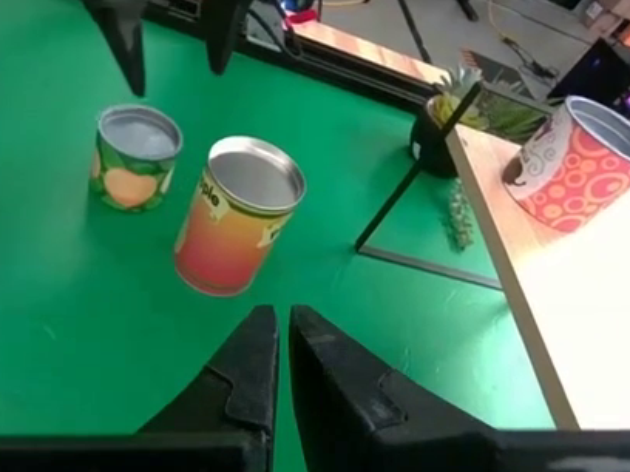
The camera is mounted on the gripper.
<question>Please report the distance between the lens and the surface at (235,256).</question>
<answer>Close to 13.4 in.</answer>
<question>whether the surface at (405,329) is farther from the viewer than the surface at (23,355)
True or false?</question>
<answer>true</answer>
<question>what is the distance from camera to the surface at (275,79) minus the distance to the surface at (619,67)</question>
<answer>Around -115.8 in, I think.</answer>
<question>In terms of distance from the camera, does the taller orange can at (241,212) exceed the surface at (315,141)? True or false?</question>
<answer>false</answer>
